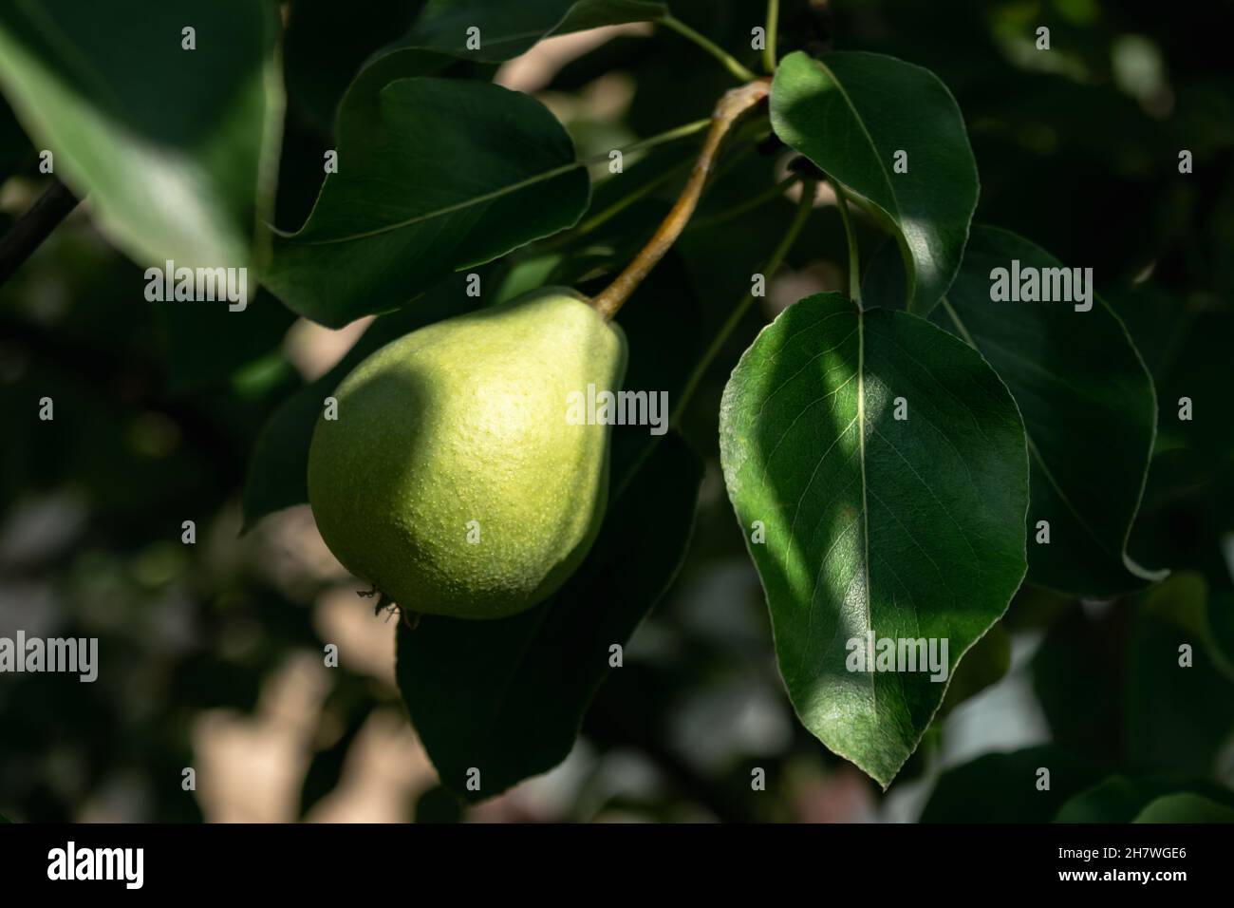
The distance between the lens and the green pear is thirty centimetres.
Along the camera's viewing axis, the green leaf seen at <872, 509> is thirty centimetres out.
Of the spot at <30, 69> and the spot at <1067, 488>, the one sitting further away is the spot at <1067, 488>.
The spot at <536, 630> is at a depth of thirty-seven centimetres.
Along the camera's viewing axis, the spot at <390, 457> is thirty centimetres out.
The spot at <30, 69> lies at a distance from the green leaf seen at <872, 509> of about fifteen centimetres.
